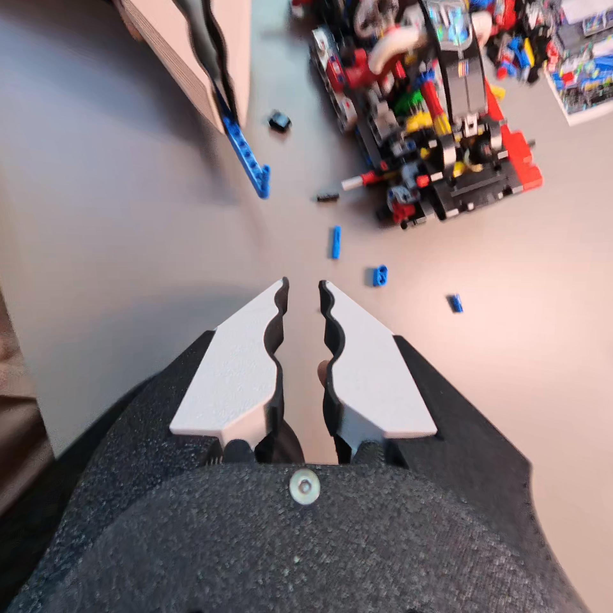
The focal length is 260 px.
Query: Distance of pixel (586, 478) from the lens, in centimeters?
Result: Around 19.9 centimeters.
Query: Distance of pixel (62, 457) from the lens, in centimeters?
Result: Around 13.9 centimeters.
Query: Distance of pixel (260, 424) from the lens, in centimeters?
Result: Around 6.9 centimeters.
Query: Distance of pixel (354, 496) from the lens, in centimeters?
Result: Around 4.8 centimeters.
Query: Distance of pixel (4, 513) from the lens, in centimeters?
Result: Around 13.5 centimeters.
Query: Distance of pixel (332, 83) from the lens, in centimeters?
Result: Around 18.4 centimeters.
